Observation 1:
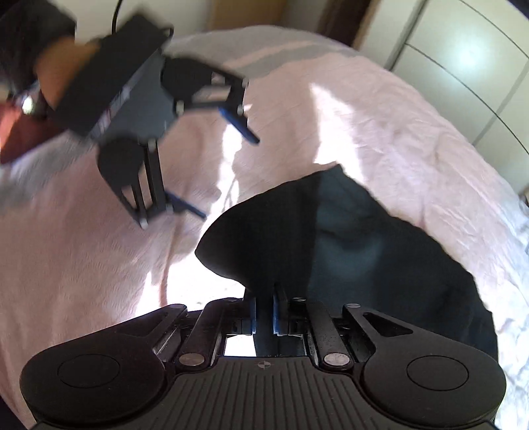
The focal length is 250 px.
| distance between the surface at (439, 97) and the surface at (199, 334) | 81.7 inches |
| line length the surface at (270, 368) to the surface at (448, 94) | 81.3 inches |
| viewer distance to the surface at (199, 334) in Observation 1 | 2.8 inches |
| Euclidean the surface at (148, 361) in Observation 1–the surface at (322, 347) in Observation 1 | 1.9 inches |
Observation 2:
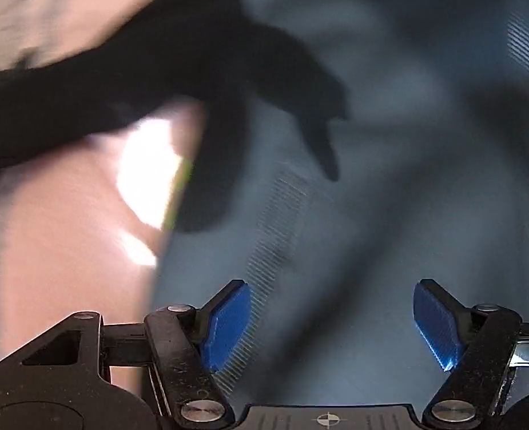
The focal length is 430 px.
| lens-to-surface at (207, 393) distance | 2.7 inches |
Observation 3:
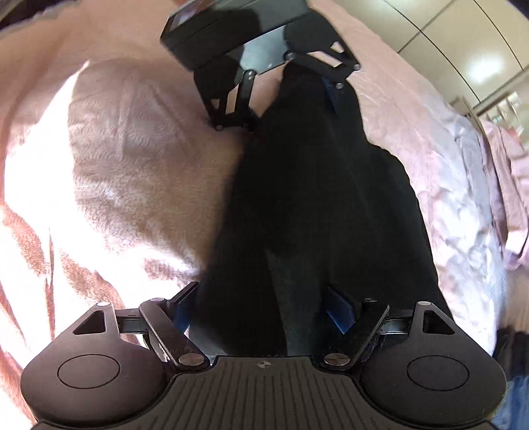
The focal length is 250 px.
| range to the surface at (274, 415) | 1.7 inches |
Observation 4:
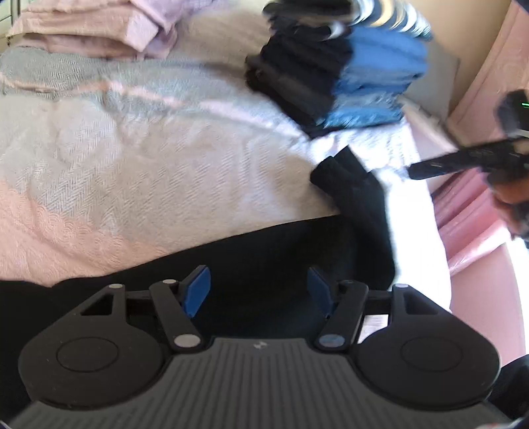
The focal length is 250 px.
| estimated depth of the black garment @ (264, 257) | 9.1 inches |
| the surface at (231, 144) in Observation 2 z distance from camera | 10.9 inches |
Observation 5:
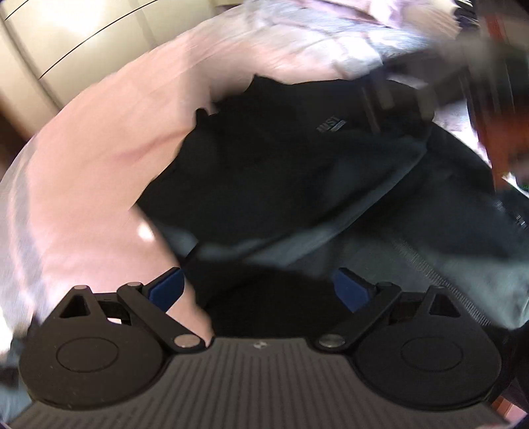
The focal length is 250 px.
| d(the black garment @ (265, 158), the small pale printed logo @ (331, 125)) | 4.9 inches |
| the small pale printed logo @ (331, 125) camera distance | 14.7 inches |
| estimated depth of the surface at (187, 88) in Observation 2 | 12.7 inches |
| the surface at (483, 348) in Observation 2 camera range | 2.9 inches |
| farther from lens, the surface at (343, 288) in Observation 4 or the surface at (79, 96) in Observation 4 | the surface at (79, 96) in Observation 4 |
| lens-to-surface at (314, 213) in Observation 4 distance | 11.1 inches |
